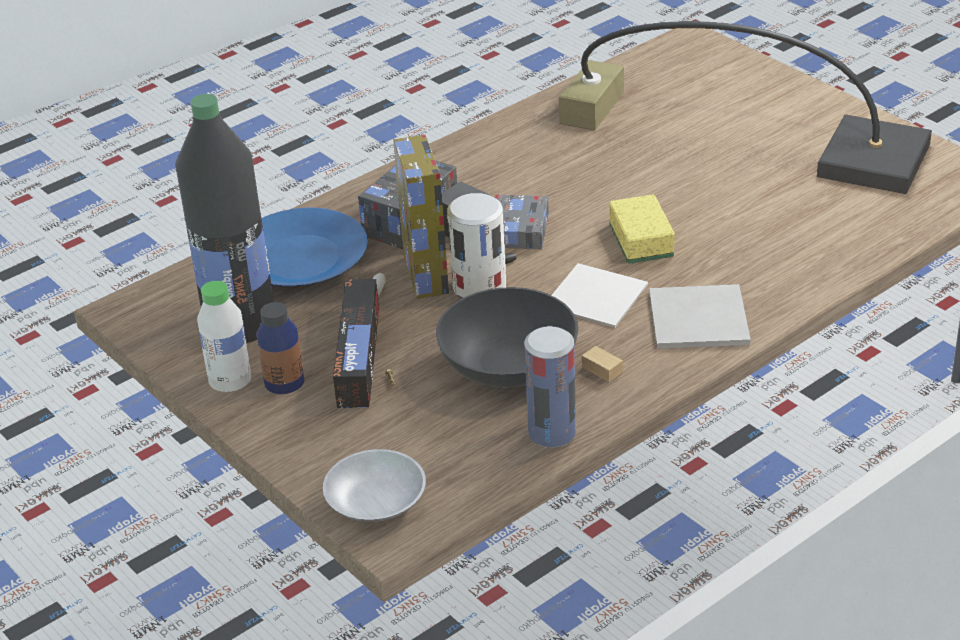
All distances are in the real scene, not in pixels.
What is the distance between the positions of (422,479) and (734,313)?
466 mm

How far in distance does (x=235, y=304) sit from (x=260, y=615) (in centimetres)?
99.7

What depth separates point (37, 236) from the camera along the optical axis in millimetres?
3879

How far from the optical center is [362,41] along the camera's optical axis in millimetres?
4516

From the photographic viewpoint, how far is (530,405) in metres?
1.925

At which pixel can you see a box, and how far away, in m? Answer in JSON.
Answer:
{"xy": [524, 220], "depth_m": 2.260}

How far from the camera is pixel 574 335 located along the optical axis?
2040 mm

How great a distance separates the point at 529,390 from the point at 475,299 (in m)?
0.221

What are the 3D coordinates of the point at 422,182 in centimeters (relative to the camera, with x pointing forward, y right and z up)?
(208.3, -6.8, 16.2)

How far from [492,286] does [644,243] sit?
203 millimetres

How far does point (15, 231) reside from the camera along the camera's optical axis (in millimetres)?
3899

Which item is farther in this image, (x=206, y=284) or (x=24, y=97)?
(x=24, y=97)

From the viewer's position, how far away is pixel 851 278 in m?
2.172

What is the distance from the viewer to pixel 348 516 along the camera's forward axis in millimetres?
1845

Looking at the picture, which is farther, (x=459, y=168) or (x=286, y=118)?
(x=286, y=118)

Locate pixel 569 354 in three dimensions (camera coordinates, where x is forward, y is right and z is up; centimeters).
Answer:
(187.9, 9.5, -3.7)

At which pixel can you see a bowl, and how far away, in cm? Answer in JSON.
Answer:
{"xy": [498, 332], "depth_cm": 210.6}

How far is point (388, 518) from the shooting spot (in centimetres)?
184.5

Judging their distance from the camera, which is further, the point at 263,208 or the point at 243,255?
the point at 263,208
